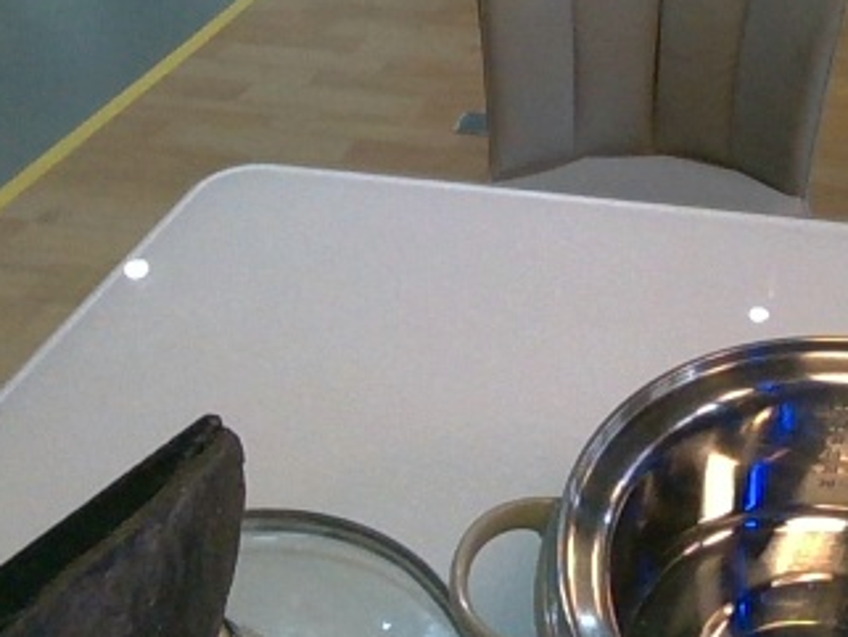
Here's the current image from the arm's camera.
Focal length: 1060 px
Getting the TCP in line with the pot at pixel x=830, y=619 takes 10 cm to the right and 29 cm down.
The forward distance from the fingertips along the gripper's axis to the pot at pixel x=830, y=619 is 23 cm.
